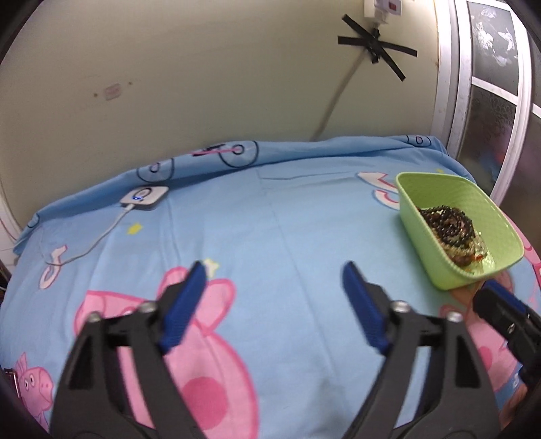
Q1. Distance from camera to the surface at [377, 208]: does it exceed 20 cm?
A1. yes

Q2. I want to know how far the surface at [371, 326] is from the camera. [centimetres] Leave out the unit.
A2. 7.1

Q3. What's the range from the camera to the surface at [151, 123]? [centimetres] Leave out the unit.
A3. 29.8

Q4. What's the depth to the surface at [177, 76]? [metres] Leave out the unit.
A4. 0.263

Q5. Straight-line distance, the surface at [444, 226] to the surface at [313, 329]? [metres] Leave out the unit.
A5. 0.206

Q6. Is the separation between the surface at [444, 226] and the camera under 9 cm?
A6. no

